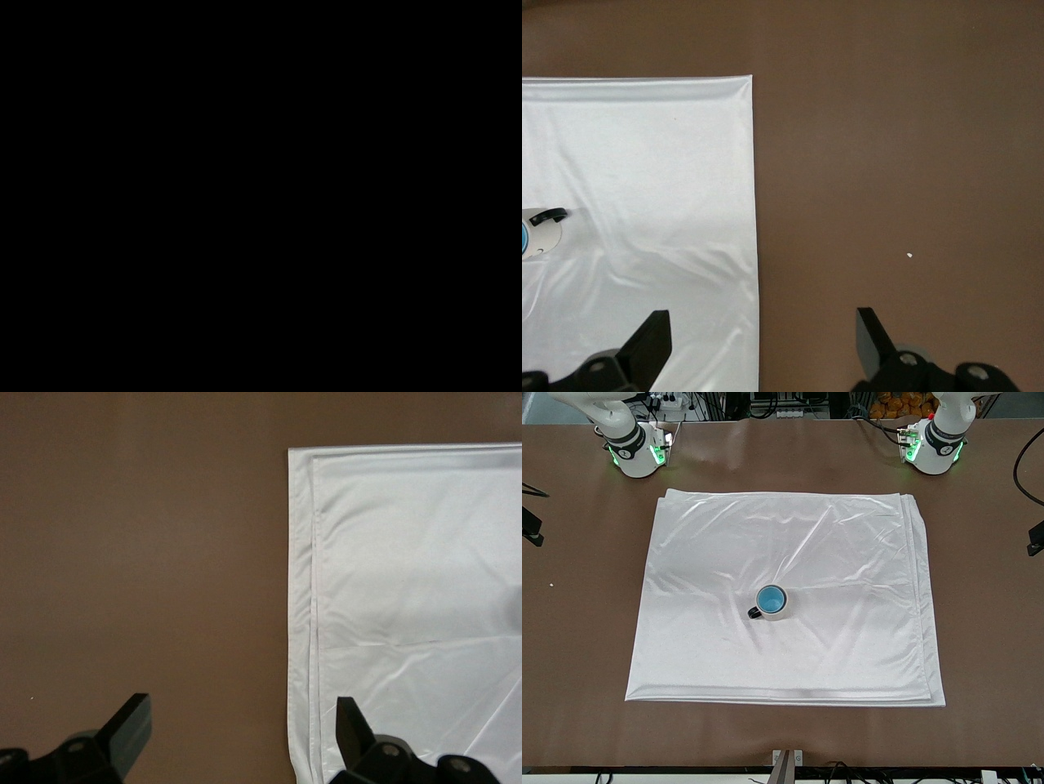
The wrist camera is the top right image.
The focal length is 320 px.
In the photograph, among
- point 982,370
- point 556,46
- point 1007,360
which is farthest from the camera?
point 1007,360

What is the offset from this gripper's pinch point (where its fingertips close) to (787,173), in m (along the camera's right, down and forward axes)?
(0.015, -0.105, 0.444)

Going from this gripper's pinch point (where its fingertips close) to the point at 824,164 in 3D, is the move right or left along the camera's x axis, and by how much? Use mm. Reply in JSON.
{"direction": "right", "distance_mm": 87}

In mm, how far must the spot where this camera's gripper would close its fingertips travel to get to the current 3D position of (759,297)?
477

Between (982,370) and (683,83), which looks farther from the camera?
(683,83)

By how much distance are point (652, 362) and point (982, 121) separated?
2.246 ft

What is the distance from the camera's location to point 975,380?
0.091 metres

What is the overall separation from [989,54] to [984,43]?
0.073 feet

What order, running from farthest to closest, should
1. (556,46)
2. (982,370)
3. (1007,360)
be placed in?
(1007,360), (556,46), (982,370)

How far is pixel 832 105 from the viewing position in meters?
0.602

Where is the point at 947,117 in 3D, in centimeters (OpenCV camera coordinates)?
(31.4, -15.3, 60.6)

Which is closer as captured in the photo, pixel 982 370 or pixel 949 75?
pixel 982 370

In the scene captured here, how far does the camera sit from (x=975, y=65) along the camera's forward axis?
601 millimetres

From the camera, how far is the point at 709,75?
59.5 cm

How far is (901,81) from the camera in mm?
601

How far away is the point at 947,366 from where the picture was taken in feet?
2.067

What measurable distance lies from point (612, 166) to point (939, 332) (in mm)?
721

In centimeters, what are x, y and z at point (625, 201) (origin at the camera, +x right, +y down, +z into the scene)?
(-30.8, 0.9, 60.5)

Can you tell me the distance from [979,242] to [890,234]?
0.180 meters

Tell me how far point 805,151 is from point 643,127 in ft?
1.019

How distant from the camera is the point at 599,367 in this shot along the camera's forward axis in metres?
0.102

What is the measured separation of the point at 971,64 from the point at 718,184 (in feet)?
1.771

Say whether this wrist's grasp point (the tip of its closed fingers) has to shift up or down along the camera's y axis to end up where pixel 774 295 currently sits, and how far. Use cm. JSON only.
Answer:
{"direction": "down", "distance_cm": 13.2}

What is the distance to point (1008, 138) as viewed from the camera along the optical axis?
24.02 inches

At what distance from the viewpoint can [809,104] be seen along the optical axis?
60.1 centimetres

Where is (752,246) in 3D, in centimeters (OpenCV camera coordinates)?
(-6.3, 9.5, 61.3)
